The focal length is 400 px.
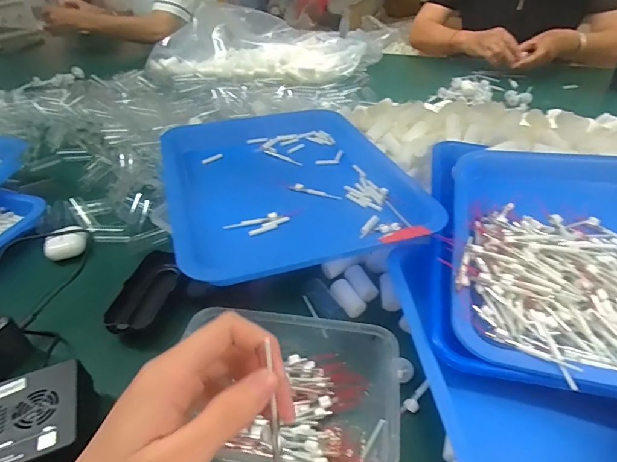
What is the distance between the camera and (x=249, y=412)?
18.5cm

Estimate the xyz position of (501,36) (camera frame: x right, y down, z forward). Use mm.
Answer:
(445, -447, 928)

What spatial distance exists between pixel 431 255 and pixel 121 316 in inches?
12.42

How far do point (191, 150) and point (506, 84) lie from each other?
0.752 meters

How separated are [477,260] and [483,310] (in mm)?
51

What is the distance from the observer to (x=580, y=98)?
86.2 centimetres

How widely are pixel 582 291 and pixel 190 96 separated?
32.34 inches

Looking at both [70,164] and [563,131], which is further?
[70,164]

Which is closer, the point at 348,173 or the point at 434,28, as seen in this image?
the point at 348,173

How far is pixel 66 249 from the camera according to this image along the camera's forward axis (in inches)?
19.21

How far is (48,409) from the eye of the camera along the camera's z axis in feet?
0.972

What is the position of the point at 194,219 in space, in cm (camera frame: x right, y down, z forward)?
(-11.5, -1.1, 40.8)

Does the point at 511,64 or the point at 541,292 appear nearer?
the point at 541,292

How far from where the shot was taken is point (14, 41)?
1345 millimetres

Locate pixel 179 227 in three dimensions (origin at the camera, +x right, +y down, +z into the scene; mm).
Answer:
(-123, -3, 385)

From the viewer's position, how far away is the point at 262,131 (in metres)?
0.611

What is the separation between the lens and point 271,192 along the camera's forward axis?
49.1 cm

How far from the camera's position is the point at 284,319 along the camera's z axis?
0.343 m

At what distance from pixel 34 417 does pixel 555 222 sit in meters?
0.469

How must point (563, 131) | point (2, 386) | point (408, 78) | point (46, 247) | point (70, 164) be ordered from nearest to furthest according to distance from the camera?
point (2, 386), point (46, 247), point (563, 131), point (70, 164), point (408, 78)

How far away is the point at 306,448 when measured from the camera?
0.294m

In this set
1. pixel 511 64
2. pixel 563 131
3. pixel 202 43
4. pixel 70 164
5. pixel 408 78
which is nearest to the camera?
pixel 563 131

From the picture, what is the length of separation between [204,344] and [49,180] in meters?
0.582
